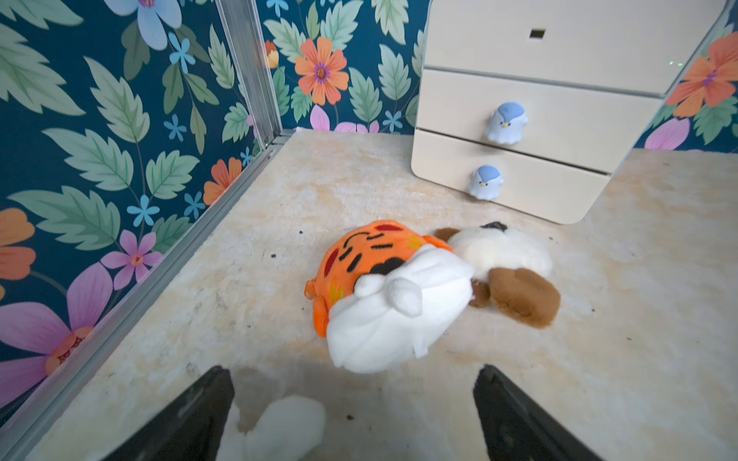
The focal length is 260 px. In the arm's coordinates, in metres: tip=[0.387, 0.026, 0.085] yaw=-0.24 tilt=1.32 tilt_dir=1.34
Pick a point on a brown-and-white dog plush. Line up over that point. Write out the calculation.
Brown-and-white dog plush: at (507, 256)
Going straight down, the gripper lands at: (362, 435)
Offset right in the picture ≈ 0.106 m
Offset up in the picture ≈ 0.088 m
Picture right, in the arm's axes = (cos(yaw), sin(yaw)) = (cos(-0.24), sin(-0.24)) = (0.971, -0.238)
Picture up, in the arm's axes = (-sin(yaw), cos(yaw)) = (0.238, 0.971)
Move = offset right × picture right + offset up × picture up = 0.106 × (0.971, -0.238) + 0.088 × (0.238, 0.971) = (0.124, 0.060) m
Target = tip + move = (0.387, 0.026) + (0.124, 0.060) = (0.511, 0.086) m
Length of the move = √(0.124² + 0.060²) = 0.138 m
Already lined up (within 0.02 m)? 0.138 ≥ 0.02, so no
